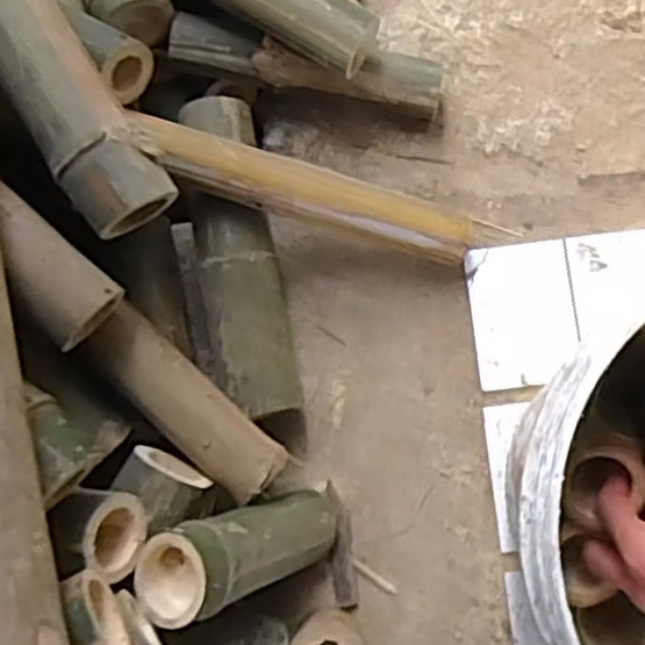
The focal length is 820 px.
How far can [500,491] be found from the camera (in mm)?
766

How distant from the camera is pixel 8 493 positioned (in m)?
0.50

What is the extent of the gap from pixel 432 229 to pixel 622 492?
321mm

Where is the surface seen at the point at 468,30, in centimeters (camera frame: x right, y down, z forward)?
(16.0, -32.1, 86.8)

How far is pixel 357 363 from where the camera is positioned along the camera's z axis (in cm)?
80.3

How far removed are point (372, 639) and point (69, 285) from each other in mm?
396

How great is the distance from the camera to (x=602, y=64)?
32.74 inches

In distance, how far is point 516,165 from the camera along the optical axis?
82.8 cm

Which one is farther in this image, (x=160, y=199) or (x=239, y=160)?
(x=239, y=160)

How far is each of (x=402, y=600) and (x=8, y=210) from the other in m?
0.46

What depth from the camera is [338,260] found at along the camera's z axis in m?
0.81

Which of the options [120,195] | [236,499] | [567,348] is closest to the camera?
[120,195]

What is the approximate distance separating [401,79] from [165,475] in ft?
1.40

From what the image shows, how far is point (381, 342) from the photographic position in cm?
80.7

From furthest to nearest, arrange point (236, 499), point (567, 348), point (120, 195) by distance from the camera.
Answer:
1. point (567, 348)
2. point (236, 499)
3. point (120, 195)

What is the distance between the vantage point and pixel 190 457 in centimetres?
70.2

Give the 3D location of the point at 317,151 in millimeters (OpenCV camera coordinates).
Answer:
(-4, -179, 860)

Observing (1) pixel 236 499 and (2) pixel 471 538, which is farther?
(2) pixel 471 538

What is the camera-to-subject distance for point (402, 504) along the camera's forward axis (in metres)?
0.78

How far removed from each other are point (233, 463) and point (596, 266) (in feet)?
1.26

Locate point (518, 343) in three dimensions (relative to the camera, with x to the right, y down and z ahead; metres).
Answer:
(0.188, 0.020, 0.778)

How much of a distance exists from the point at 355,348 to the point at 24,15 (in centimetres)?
39.8
